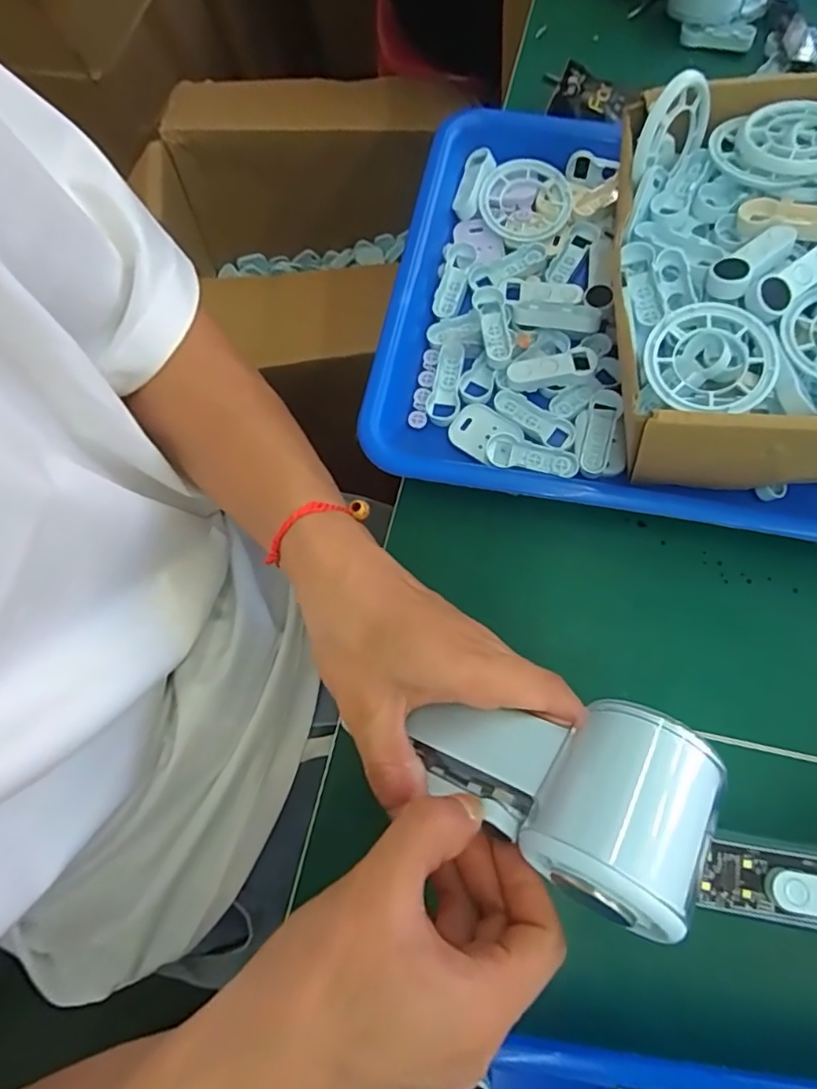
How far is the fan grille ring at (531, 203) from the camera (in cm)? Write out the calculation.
Edges: (478, 203), (572, 203)
Physical size ≈ 6.0 cm
Size in the image = 572 − 478 = 94 px
Focal length ≈ 570 px
Depth = focal length × physical size ÷ size in the image = 570 × 6.0 ÷ 94 = 36.4 cm
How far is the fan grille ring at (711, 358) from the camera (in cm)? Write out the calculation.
Edges: (642, 357), (779, 357)
Physical size ≈ 6.2 cm
Size in the image = 779 − 642 = 137 px
Depth = focal length × physical size ÷ size in the image = 570 × 6.2 ÷ 137 = 25.8 cm
